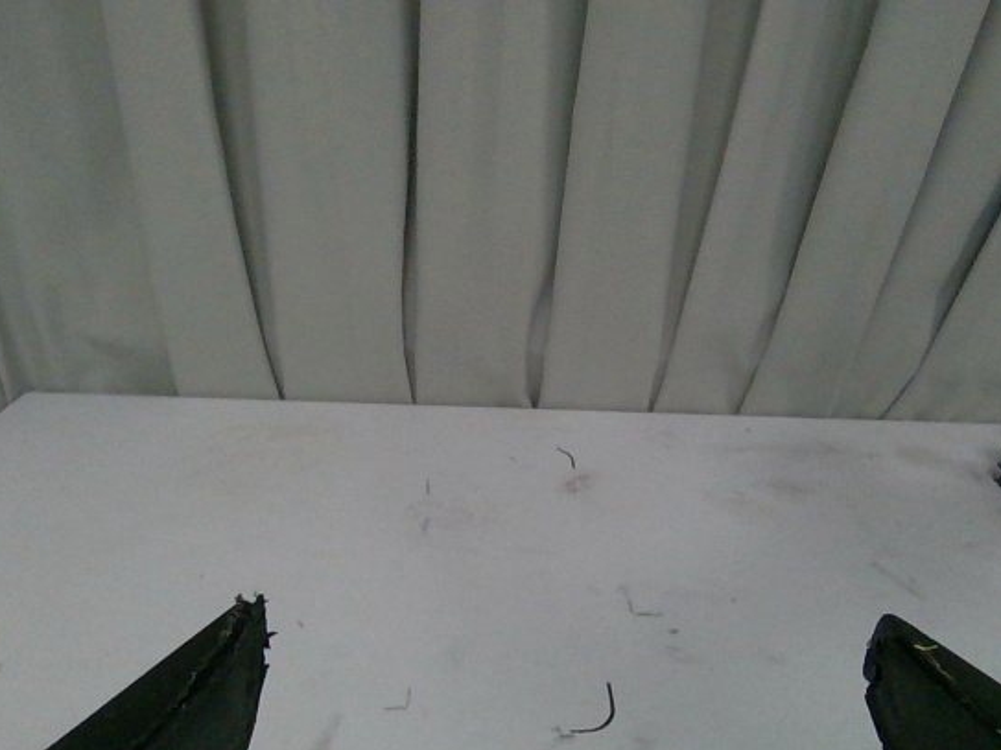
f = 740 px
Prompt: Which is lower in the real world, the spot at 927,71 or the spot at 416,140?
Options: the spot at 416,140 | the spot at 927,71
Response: the spot at 416,140

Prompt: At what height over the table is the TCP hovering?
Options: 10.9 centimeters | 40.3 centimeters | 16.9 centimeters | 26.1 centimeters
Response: 26.1 centimeters

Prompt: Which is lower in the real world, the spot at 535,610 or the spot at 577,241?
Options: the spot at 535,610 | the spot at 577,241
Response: the spot at 535,610

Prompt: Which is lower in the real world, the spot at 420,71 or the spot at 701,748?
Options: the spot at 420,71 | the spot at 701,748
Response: the spot at 701,748

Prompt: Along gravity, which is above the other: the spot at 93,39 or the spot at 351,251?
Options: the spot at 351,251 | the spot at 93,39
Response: the spot at 93,39

